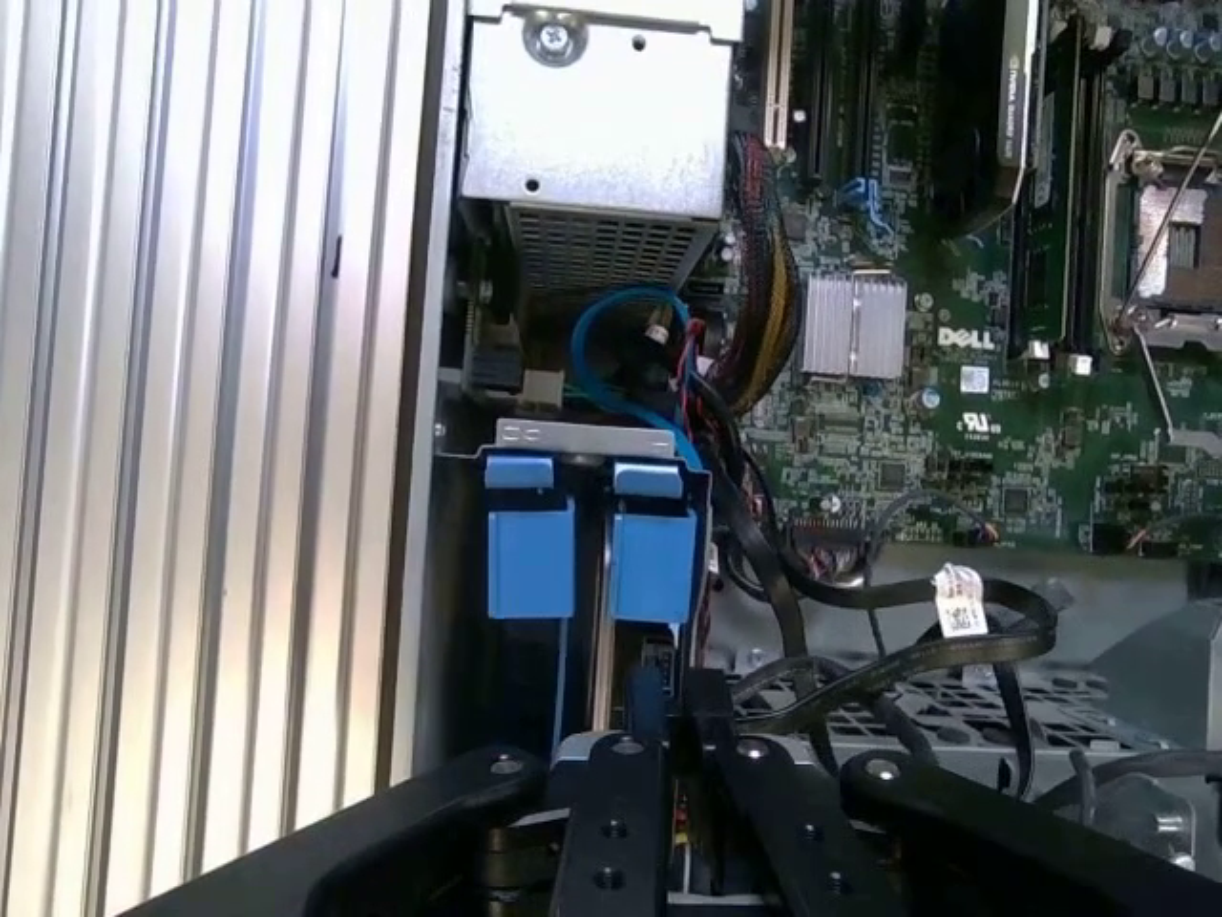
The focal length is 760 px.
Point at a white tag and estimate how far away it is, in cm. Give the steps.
Pixel: (957, 583)
Edges: (937, 602), (982, 597)
Size in the image = sqrt((982 - 937)^2 + (602 - 597)^2) = 45 px
Physical size: about 1.2 cm
Depth = focal length * physical size / size in the image = 760 * 1.2 / 45 = 20.3 cm
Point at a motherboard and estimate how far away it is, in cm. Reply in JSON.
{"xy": [1007, 402], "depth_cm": 33.3}
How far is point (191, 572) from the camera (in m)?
0.330
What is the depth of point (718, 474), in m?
0.234
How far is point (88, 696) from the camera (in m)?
0.326
